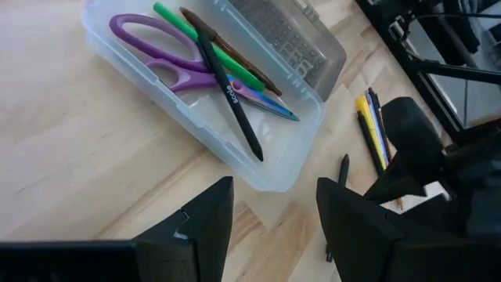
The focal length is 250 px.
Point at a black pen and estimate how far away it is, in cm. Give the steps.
Pixel: (204, 44)
Edges: (195, 26), (259, 159)
Span in the image = sqrt((259 - 195)**2 + (159 - 26)**2) = 148 px
Physical span ~ 15.4 cm
Distance from the camera = focal length * physical span / span in the image = 250 * 15.4 / 148 = 26.0 cm
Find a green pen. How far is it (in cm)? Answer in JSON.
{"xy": [246, 77], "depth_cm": 27.8}
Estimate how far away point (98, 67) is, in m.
0.203
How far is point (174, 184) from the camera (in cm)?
20.7
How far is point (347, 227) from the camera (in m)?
0.078
